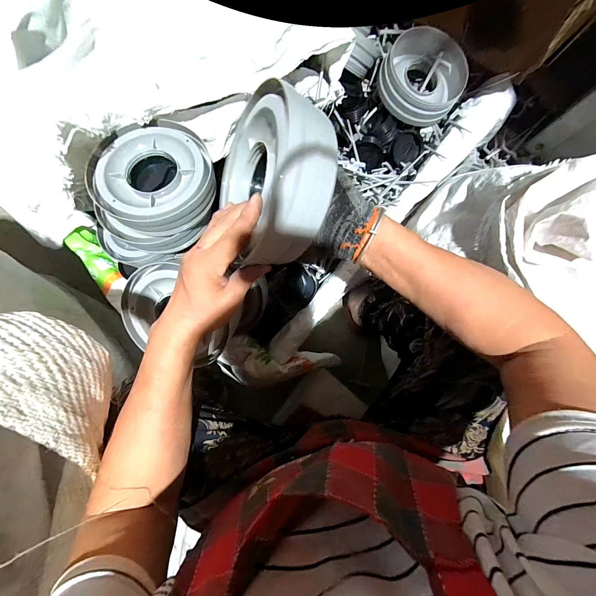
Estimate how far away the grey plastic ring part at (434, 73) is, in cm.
51.2
